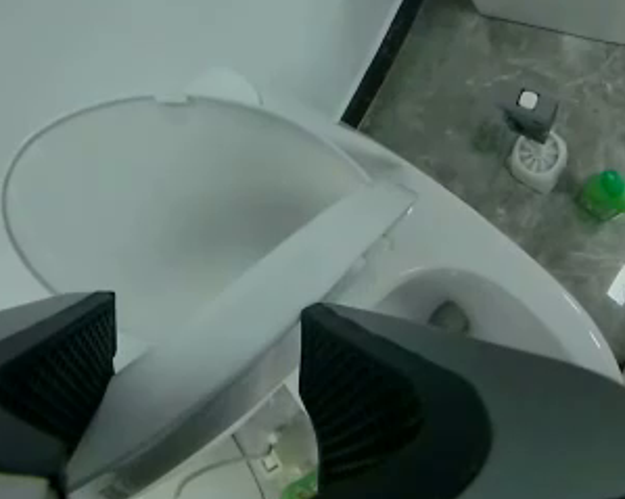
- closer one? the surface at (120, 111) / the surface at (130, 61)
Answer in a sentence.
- Comparing the surface at (120, 111) and the surface at (130, 61), the smaller distance from the camera belongs to the surface at (120, 111).
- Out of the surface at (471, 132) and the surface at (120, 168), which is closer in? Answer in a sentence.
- Checking the surface at (471, 132) against the surface at (120, 168), the one with less depth is the surface at (120, 168).
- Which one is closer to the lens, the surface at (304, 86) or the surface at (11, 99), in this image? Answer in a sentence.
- In this photo, of the surface at (304, 86) and the surface at (11, 99), the one closer to the camera is the surface at (11, 99).
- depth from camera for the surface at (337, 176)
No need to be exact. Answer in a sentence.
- The scene depth at the surface at (337, 176) is 366 millimeters.
